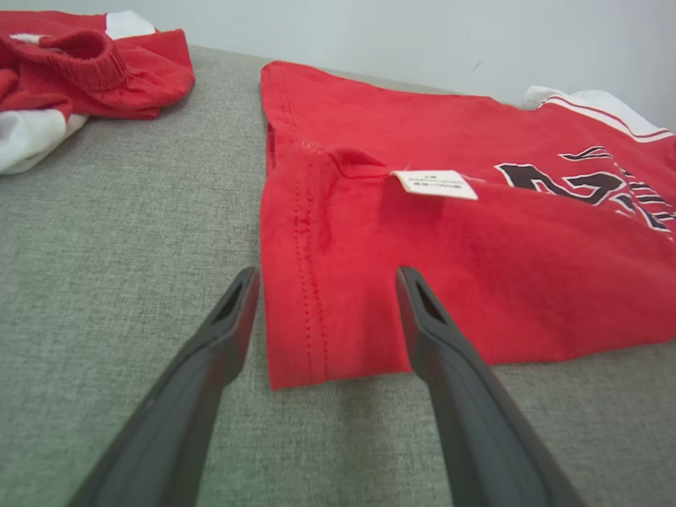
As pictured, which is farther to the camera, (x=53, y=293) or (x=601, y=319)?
(x=601, y=319)

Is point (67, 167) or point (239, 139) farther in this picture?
point (239, 139)

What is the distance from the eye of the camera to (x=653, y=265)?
0.530 feet

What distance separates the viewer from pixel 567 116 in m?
0.29

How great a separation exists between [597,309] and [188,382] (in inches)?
5.96

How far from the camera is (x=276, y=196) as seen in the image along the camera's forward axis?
0.14 m

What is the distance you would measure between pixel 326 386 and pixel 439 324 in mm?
48

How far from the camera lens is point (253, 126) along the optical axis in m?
0.20

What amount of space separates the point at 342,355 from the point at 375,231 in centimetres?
5.1

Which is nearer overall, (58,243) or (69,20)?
(58,243)

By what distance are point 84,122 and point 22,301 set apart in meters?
0.11

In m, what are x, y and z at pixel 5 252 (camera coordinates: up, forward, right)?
(0.000, 0.113, -0.119)

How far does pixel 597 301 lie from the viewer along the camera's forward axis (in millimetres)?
140

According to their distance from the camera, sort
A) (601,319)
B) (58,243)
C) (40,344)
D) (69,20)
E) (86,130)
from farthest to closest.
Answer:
(69,20)
(86,130)
(601,319)
(58,243)
(40,344)

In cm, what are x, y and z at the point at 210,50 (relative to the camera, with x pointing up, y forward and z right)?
(18.3, 29.6, -11.6)

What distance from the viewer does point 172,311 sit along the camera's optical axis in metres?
0.12

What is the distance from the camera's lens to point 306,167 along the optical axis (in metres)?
0.14

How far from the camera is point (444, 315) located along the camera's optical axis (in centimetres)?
8.6

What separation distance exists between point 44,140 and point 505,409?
18.3 centimetres

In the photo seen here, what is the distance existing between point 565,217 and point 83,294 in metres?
0.19

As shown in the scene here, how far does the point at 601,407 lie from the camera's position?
0.13m

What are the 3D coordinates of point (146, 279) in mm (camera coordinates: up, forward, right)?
(-9, 119, -68)

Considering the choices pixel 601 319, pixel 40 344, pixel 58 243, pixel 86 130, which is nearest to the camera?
pixel 40 344
